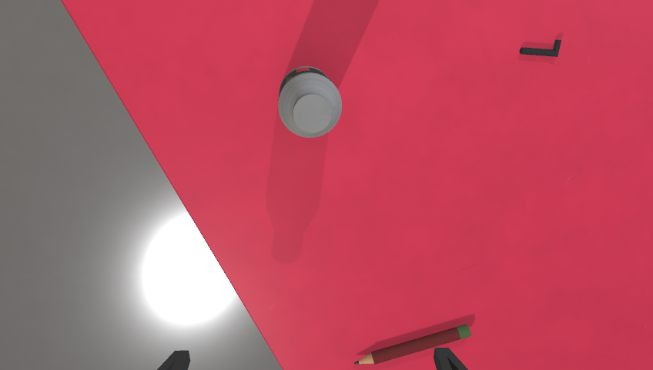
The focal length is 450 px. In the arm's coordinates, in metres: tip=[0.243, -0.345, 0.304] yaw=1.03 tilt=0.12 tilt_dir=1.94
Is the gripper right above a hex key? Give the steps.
Hex key: at (541, 51)
Going straight down, the gripper lands at: (293, 127)
Gap right in the image ≈ 0.253 m
Gap up in the image ≈ 0.074 m
Image right, in the arm's axes = (cos(yaw), sin(yaw)) = (cos(1.03), sin(1.03)) = (0.515, 0.857)
Image up, in the arm's axes = (-sin(yaw), cos(yaw)) = (-0.857, 0.515)
Move = gap right × image right + gap up × image up = 0.253 × (0.515, 0.857) + 0.074 × (-0.857, 0.515) = (0.067, 0.255) m
Target = tip + move = (0.243, -0.345) + (0.067, 0.255) = (0.310, -0.090) m
Length of the move = √(0.067² + 0.255²) = 0.264 m
Lined up (within 0.02 m)? 0.264 ≥ 0.02, so no
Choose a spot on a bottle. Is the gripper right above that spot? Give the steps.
Bottle: at (308, 103)
Going straight down, the gripper lands at: (293, 127)
Gap right in the image ≈ 0.011 m
Gap up in the image ≈ 0.043 m
Image right, in the arm's axes = (cos(yaw), sin(yaw)) = (cos(1.03), sin(1.03)) = (0.515, 0.857)
Image up, in the arm's axes = (-sin(yaw), cos(yaw)) = (-0.857, 0.515)
Move = gap right × image right + gap up × image up = 0.011 × (0.515, 0.857) + 0.043 × (-0.857, 0.515) = (-0.031, 0.032) m
Target = tip + move = (0.243, -0.345) + (-0.031, 0.032) = (0.212, -0.313) m
Length of the move = √((-0.031)² + 0.032²) = 0.045 m
Lined up (within 0.02 m)? 0.045 ≥ 0.02, so no
